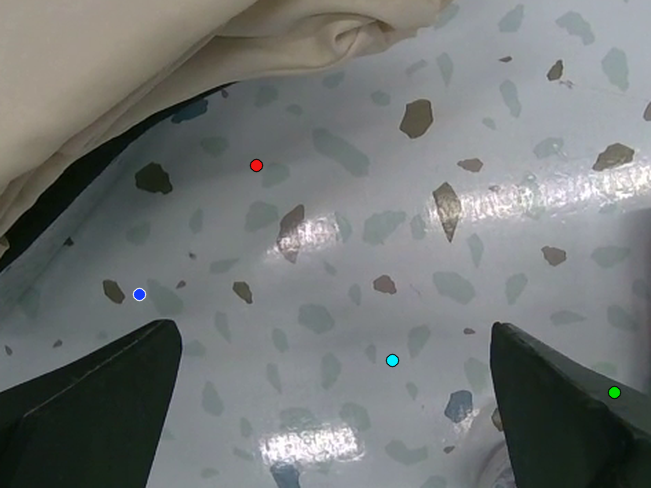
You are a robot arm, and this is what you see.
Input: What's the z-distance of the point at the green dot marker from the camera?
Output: 3.6 inches
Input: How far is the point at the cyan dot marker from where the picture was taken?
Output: 9.8 inches
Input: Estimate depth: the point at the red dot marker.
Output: 10.3 inches
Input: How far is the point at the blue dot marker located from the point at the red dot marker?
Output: 3.4 inches
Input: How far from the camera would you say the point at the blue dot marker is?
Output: 10.6 inches
